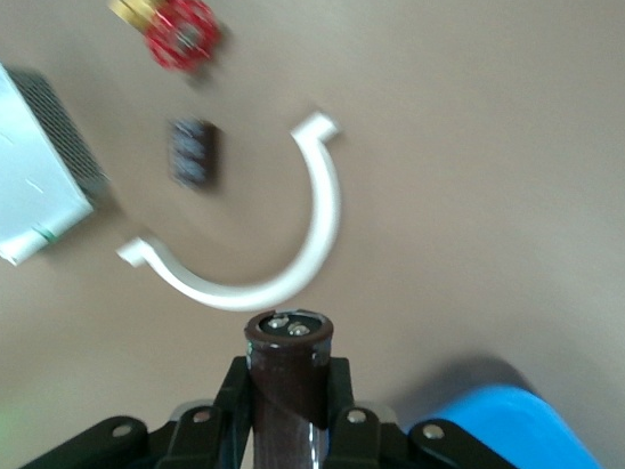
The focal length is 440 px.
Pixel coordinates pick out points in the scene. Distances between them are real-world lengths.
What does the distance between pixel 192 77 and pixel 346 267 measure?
0.608 feet

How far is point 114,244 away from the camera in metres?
0.379

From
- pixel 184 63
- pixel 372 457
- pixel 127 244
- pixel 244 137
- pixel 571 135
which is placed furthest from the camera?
pixel 127 244

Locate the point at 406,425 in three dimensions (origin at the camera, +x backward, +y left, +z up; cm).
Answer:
(-35.9, -7.7, -15.5)

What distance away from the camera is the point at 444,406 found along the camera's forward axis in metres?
0.348

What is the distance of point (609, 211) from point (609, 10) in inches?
4.96

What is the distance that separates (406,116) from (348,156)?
0.049m

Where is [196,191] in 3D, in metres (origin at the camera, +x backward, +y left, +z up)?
(-0.352, 0.092, 0.034)

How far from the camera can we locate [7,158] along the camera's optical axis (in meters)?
0.340

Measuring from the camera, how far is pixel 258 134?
33.1 centimetres

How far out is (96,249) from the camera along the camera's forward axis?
384 mm

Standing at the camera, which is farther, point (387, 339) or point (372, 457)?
point (387, 339)

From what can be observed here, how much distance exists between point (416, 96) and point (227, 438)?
254 mm

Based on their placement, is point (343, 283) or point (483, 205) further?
point (343, 283)

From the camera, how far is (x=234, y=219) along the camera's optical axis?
35.0 centimetres

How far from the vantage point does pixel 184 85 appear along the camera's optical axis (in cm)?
33.5

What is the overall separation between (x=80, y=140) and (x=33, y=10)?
0.347 feet

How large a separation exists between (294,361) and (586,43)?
0.895ft

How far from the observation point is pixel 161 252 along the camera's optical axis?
35.8cm

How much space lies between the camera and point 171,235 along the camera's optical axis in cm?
36.5

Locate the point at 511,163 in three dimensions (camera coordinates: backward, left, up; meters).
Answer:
(-0.298, -0.136, 0.048)

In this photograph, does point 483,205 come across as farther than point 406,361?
No

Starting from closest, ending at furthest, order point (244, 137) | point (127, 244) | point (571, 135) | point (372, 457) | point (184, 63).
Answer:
point (372, 457), point (571, 135), point (184, 63), point (244, 137), point (127, 244)
